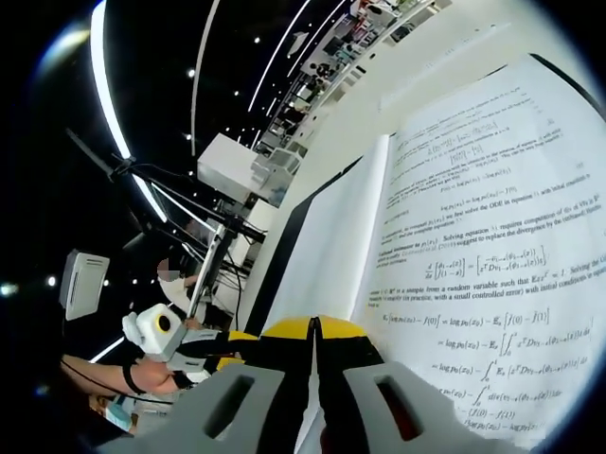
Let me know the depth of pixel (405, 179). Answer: 0.127 meters
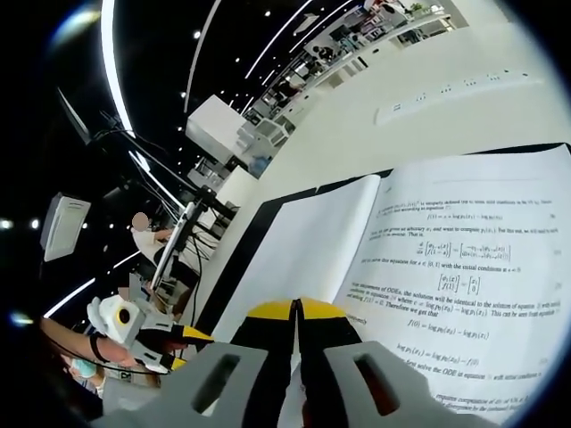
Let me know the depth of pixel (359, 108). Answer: 0.323 meters
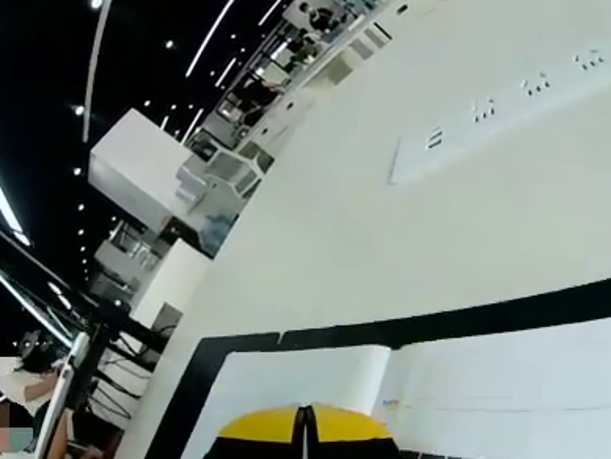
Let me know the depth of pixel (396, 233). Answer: 0.186 meters
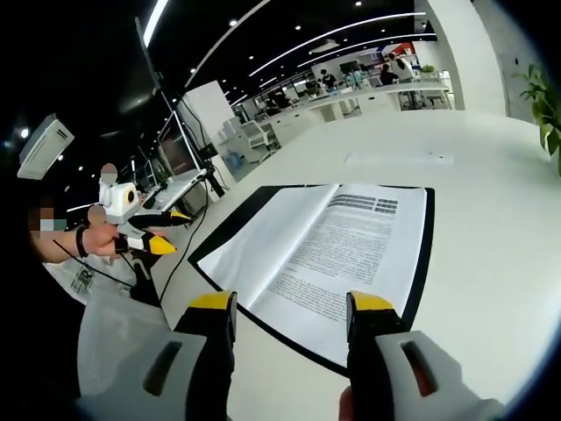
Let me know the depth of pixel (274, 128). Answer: 2.854 meters
